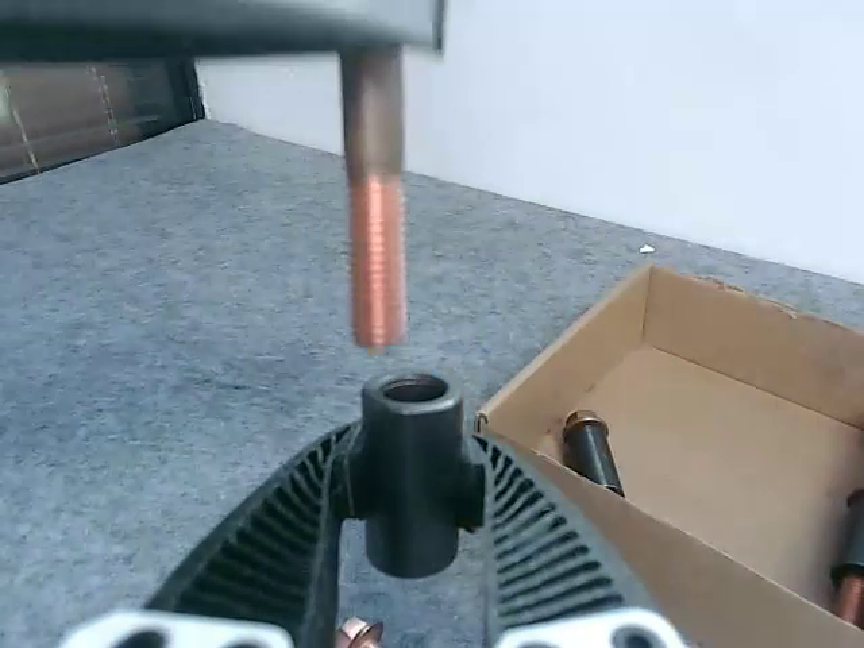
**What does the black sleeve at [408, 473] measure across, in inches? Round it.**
Probably around 1 in.

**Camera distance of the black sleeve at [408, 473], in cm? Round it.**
11 cm, roughly.

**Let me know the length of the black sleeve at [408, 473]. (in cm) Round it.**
Roughly 4 cm.

